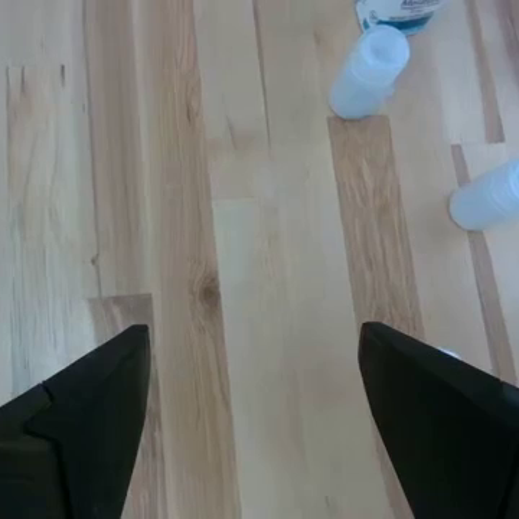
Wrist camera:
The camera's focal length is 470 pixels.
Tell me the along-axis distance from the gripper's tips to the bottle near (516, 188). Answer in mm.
approximately 174 mm
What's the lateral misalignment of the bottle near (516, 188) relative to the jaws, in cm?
16.8 cm to the right
